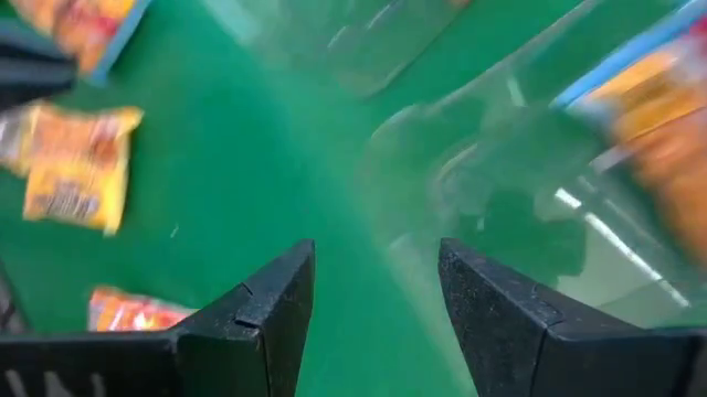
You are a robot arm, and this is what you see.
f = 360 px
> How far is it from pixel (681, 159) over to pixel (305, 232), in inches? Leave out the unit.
9.4
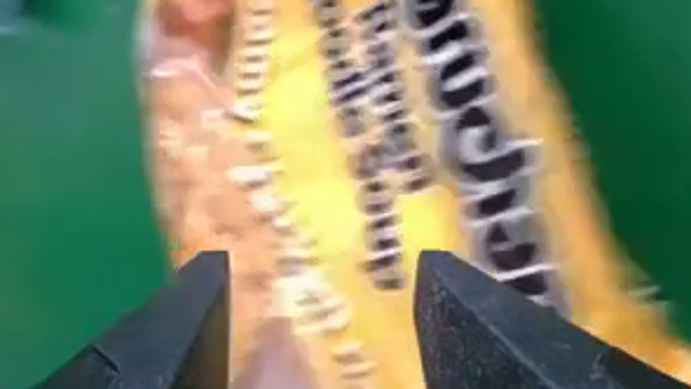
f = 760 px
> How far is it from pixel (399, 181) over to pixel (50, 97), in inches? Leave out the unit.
7.8
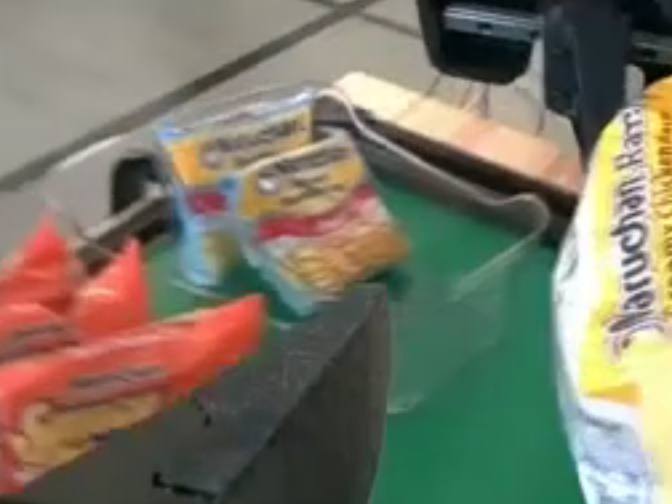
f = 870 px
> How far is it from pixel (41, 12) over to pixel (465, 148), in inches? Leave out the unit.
97.8
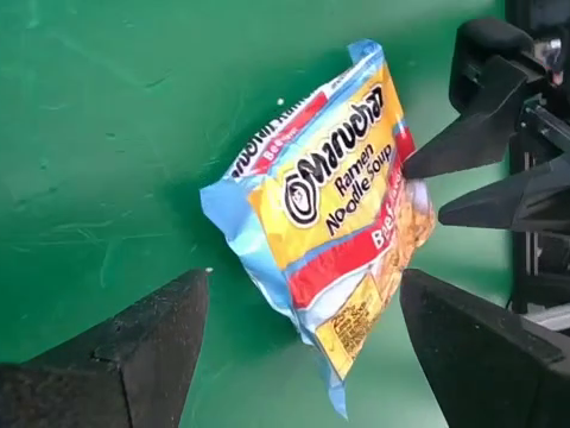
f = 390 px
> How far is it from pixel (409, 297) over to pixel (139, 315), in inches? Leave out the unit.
2.7
